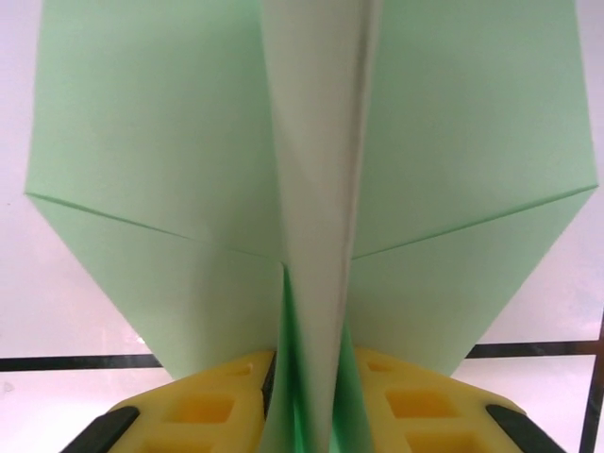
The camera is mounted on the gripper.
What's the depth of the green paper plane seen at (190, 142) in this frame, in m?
0.081 m
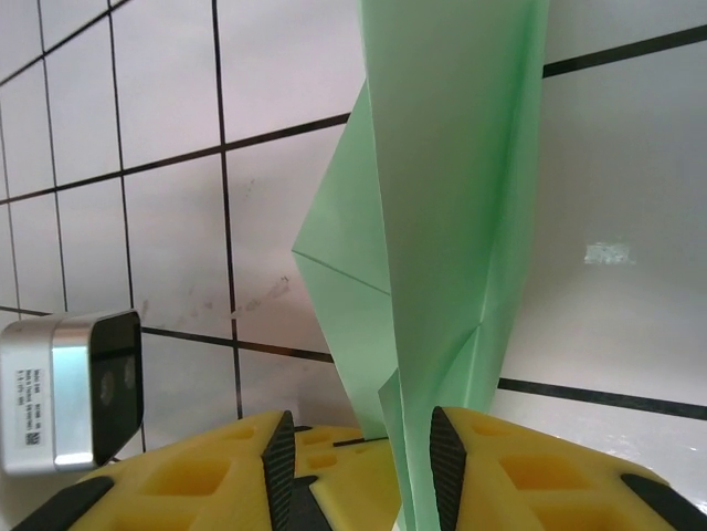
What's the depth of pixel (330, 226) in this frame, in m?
0.184 m
